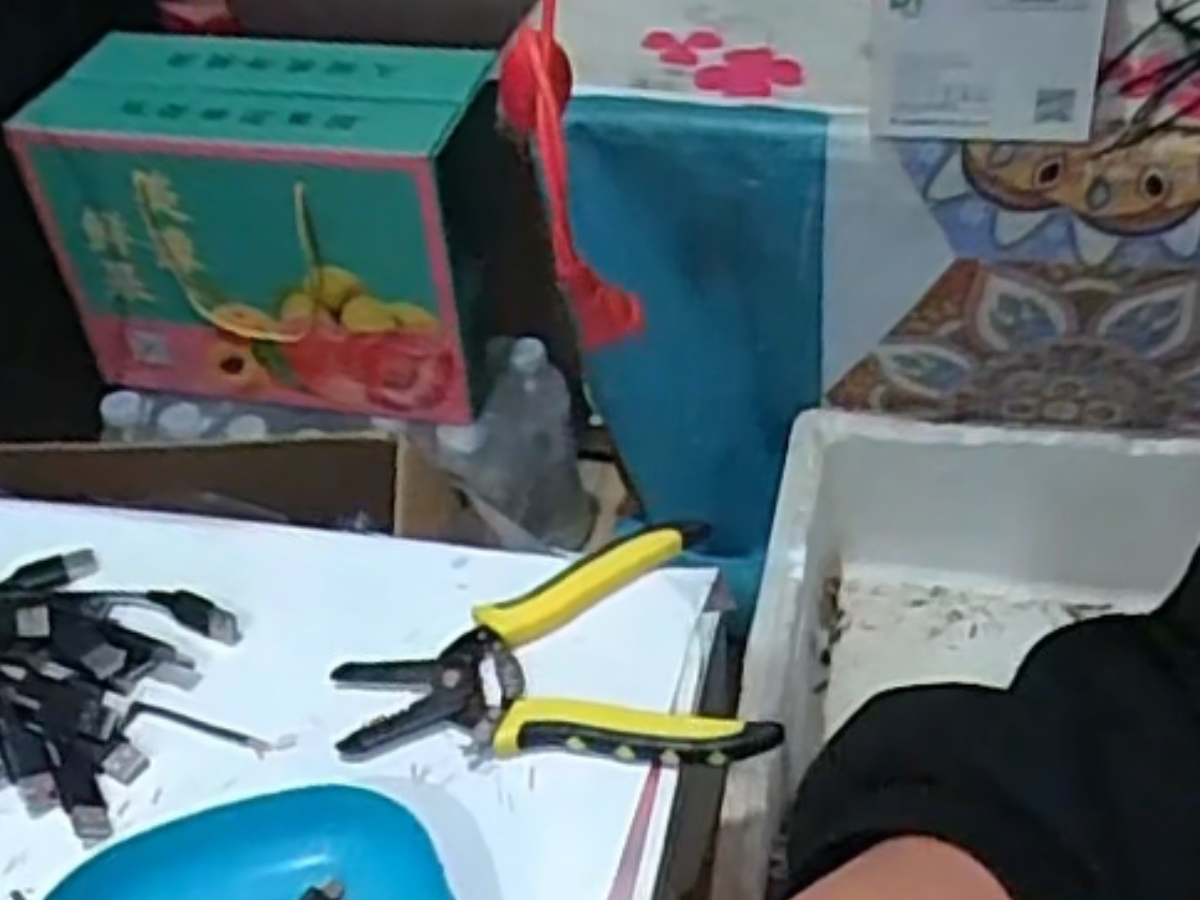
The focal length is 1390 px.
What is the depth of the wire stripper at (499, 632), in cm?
54.8
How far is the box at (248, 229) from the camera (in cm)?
110.0
